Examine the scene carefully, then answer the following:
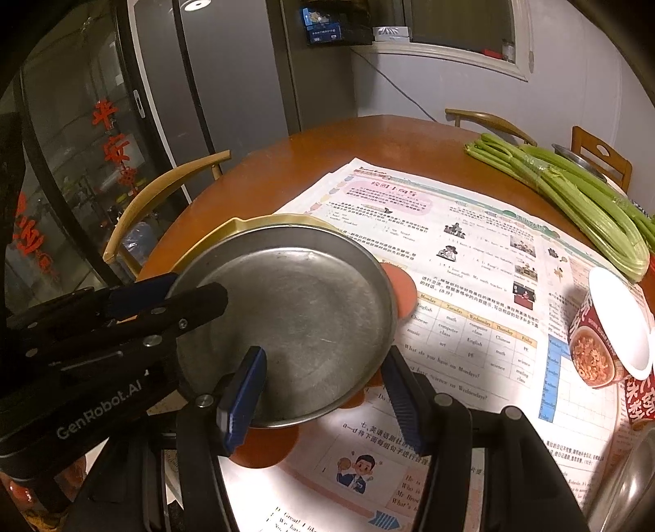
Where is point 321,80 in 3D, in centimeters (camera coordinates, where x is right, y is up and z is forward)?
(-1.5, 87.7, 80.3)

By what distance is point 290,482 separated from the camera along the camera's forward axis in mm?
111

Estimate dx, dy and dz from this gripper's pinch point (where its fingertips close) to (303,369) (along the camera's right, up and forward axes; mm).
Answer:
(-13, -9, 2)

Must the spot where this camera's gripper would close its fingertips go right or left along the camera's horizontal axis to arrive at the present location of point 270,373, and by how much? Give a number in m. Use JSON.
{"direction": "left", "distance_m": 0.031}

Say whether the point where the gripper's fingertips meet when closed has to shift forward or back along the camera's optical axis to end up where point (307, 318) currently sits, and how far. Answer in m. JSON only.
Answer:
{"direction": "forward", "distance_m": 0.021}

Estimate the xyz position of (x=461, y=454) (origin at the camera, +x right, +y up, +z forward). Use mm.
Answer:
(36, -45, 48)

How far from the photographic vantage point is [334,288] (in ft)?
0.53

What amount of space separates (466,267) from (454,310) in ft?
0.17

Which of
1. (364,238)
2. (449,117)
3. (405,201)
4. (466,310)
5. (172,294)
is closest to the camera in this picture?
(172,294)

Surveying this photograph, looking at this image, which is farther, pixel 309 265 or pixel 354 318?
pixel 309 265

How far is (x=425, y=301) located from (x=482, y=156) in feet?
1.22

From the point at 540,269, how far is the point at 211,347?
0.30 metres

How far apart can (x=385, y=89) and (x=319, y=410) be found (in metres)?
1.47

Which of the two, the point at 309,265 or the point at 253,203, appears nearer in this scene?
the point at 309,265

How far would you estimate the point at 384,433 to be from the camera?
0.12 metres

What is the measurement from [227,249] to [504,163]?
457 mm

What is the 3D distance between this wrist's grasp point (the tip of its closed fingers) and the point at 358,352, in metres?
0.02

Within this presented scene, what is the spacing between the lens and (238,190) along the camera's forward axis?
0.34 meters

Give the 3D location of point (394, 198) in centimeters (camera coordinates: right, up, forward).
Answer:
(8.2, 10.5, 27.9)

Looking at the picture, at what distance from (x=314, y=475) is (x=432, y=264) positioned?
0.18 m

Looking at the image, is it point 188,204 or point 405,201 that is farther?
point 188,204

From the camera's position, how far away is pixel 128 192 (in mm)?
1137

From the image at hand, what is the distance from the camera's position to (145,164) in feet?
3.80

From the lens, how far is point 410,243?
8.89 inches

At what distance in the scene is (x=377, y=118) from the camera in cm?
56.8

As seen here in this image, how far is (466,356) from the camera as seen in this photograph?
0.15m

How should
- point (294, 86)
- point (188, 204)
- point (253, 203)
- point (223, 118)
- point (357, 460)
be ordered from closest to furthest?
point (357, 460)
point (253, 203)
point (294, 86)
point (223, 118)
point (188, 204)
